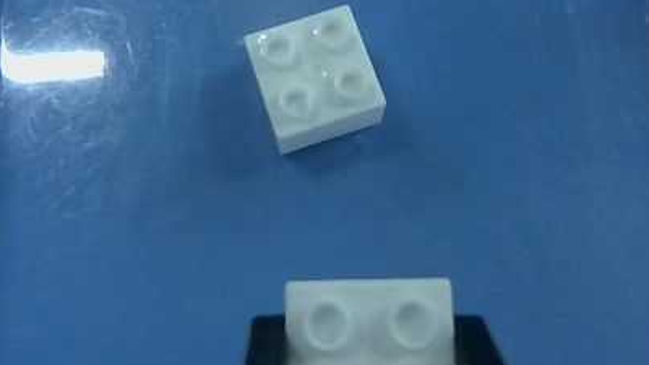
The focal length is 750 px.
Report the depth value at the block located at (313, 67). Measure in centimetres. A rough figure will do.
It's about 21 centimetres away.
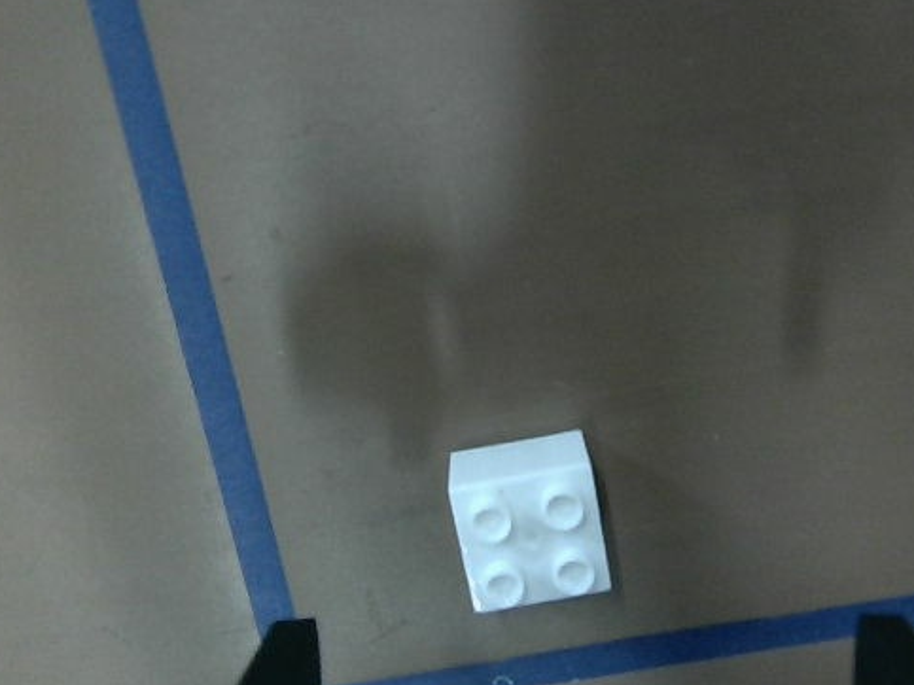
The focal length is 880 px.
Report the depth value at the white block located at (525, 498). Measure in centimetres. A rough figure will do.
It's about 19 centimetres away.
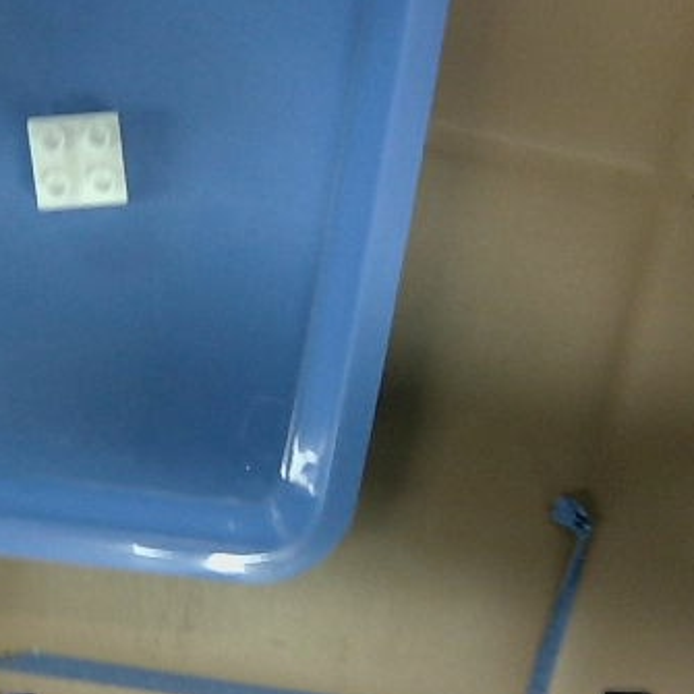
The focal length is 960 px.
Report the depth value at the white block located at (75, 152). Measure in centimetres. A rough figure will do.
It's about 34 centimetres away.
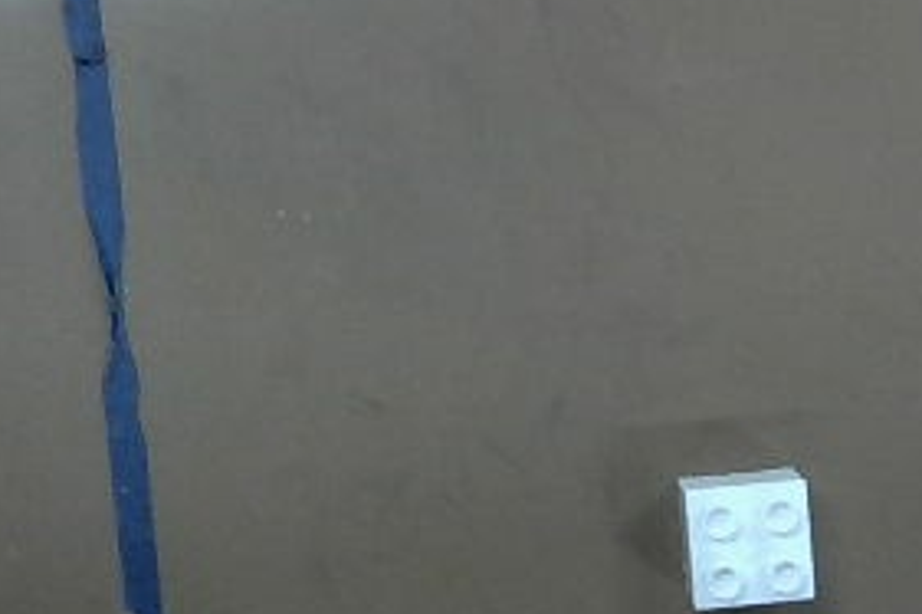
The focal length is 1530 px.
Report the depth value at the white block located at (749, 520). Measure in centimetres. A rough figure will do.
It's about 39 centimetres away.
